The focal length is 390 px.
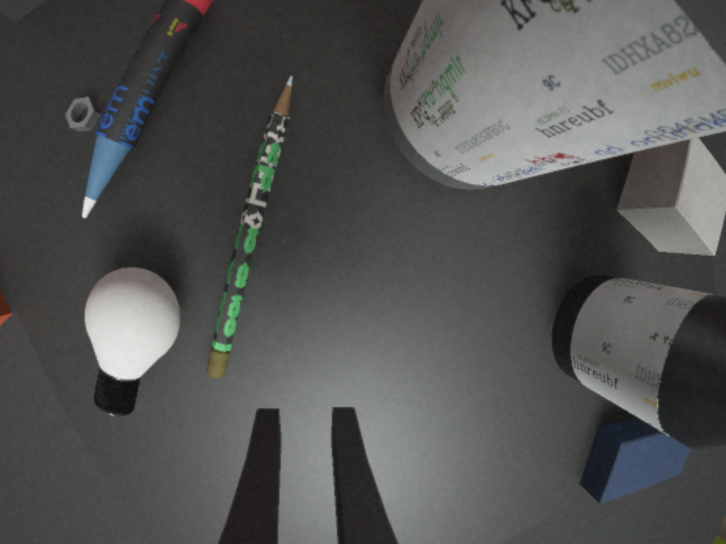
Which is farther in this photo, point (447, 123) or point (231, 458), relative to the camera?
point (231, 458)

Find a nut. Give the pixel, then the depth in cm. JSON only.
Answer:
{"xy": [77, 110], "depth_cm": 12.2}

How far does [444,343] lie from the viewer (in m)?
0.15

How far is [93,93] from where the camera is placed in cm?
12.5

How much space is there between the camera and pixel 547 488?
0.17 metres

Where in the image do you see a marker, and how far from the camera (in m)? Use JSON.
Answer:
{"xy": [144, 82], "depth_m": 0.114}

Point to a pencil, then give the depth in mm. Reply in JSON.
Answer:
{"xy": [248, 235], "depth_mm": 133}

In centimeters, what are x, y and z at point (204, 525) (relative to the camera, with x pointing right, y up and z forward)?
(-7.0, -12.1, 14.8)

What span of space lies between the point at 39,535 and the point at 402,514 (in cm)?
21.4

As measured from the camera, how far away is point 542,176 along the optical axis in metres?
0.15

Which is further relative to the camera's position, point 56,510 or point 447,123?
point 56,510

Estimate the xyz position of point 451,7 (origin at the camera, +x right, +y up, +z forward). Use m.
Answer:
(0.019, 0.052, 0.065)

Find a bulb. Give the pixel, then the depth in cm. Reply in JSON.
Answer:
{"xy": [128, 333], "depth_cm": 10.5}

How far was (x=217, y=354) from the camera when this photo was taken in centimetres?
13.5

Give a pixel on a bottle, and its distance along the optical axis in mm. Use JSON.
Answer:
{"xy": [614, 55], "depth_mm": 40}

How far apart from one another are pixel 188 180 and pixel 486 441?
16.6 centimetres

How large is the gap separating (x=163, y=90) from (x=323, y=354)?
12.2 centimetres

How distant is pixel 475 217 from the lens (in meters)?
0.15

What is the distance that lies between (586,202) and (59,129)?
0.23m

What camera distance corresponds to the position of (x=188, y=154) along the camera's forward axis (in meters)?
0.13

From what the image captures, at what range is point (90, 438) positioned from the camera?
0.14m
